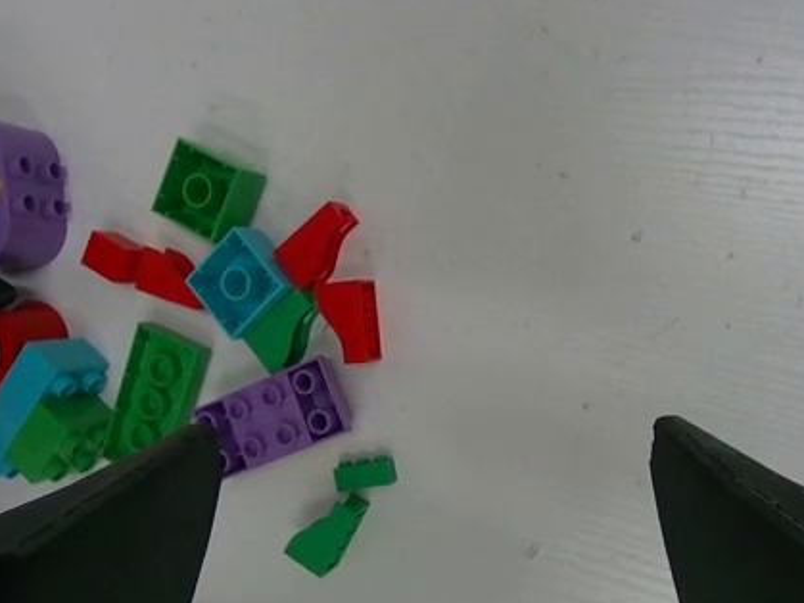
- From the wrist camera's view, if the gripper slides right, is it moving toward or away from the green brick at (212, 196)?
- Away from
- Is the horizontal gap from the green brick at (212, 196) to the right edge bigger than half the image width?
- Yes
